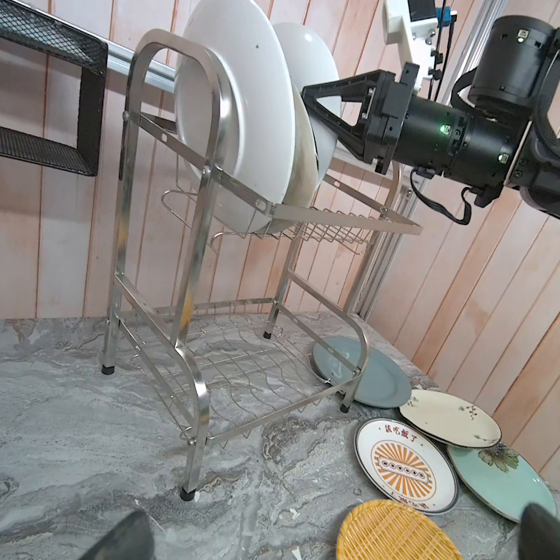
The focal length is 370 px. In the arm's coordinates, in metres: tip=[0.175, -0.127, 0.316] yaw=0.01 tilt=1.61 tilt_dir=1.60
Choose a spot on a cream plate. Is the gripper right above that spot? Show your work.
Cream plate: pixel (230, 26)
Spot straight below the gripper: below the picture
Gap right in the picture ~ -0.134 m
Gap up in the picture ~ 0.313 m
Picture right, in the arm's axes = (cos(yaw), sin(yaw)) = (cos(0.01), sin(0.01)) = (1.000, 0.010)
Picture up, in the arm's axes = (-sin(yaw), cos(yaw)) = (-0.010, 1.000)
Move = gap right * picture right + gap up * picture up = -0.134 * (1.000, 0.010) + 0.313 * (-0.010, 1.000) = (-0.137, 0.312) m
Target = tip + move = (0.175, -0.127) + (-0.137, 0.312) = (0.038, 0.185) m
Distance to move = sqrt((-0.137)**2 + 0.312**2) = 0.341 m
Lined up (within 0.02 m)? 0.341 >= 0.02, so no
